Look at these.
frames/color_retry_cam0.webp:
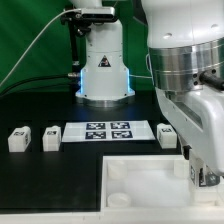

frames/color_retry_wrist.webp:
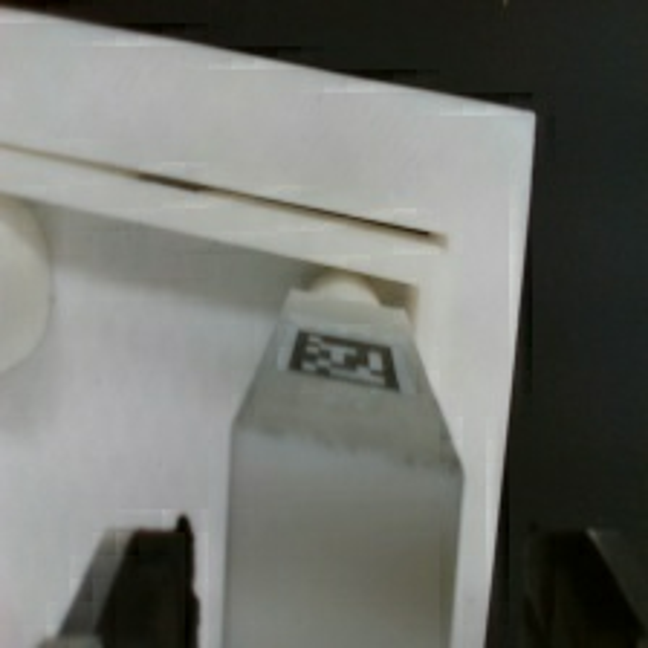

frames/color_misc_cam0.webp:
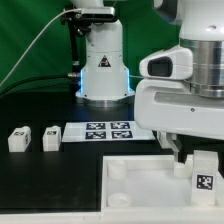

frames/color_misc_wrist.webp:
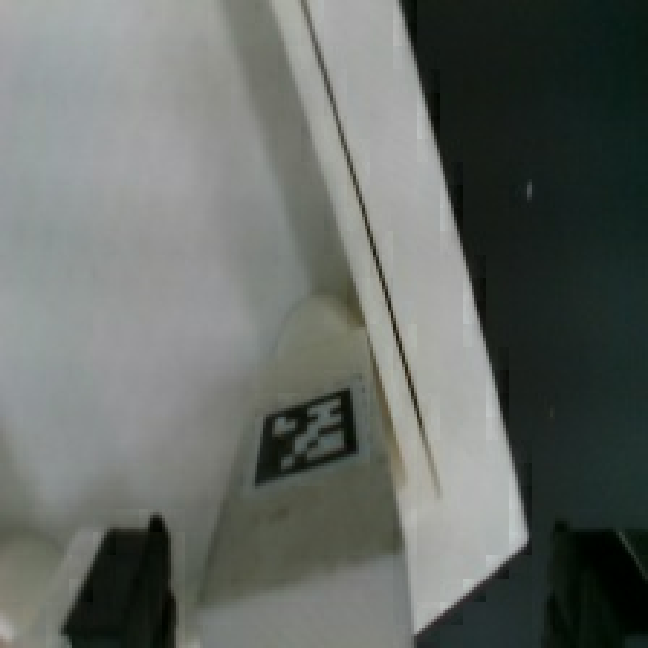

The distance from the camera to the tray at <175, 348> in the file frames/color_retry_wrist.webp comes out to 15.3 cm.
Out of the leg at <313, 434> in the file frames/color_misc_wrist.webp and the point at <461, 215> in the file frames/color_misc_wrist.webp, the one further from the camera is the point at <461, 215> in the file frames/color_misc_wrist.webp.
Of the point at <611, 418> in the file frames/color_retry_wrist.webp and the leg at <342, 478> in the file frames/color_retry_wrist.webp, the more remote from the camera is the point at <611, 418> in the file frames/color_retry_wrist.webp.
